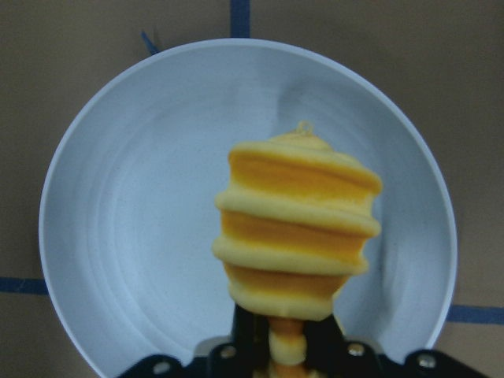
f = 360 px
Operator: You're looking through the wrist camera. How would you move to aim straight at the plate at pixel column 135, row 213?
(1) left 7.8 centimeters, up 4.1 centimeters
(2) left 7.8 centimeters, down 4.1 centimeters
(3) right 7.8 centimeters, up 4.1 centimeters
(4) right 7.8 centimeters, down 4.1 centimeters
Robot: (1) left 7.8 centimeters, up 4.1 centimeters
Operator: In the wrist cam, what up/down offset separates the end effector's pointing axis from the bread at pixel column 294, row 228?
(1) down 4.9 centimeters
(2) up 4.9 centimeters
Robot: (2) up 4.9 centimeters
Operator: What advance is still needed to bring the fingertips level with the plate at pixel column 135, row 213?
(1) 4.5 centimeters
(2) 11.1 centimeters
(3) 2.9 centimeters
(4) 7.1 centimeters
Robot: (1) 4.5 centimeters
